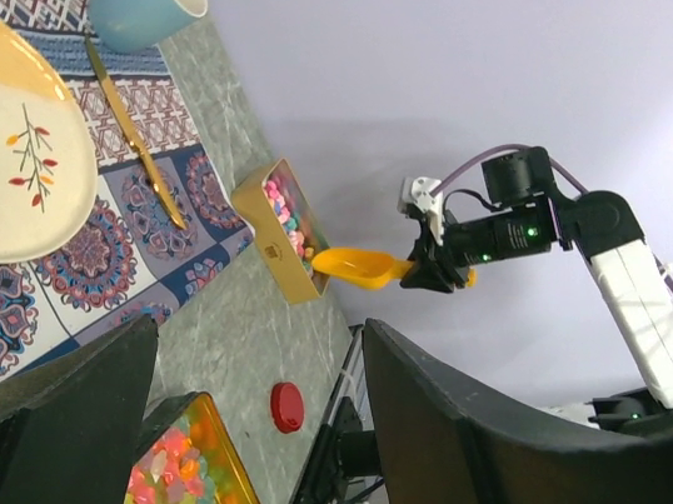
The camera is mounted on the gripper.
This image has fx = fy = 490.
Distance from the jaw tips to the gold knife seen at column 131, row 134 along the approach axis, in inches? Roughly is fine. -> 14 in
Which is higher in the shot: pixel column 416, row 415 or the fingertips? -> the fingertips
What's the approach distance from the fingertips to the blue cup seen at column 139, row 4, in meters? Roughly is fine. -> 0.41 m
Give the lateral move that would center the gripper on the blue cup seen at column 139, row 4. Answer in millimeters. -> left by 134 mm
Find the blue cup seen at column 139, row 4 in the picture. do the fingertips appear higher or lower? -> lower
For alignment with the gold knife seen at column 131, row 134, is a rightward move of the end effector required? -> no
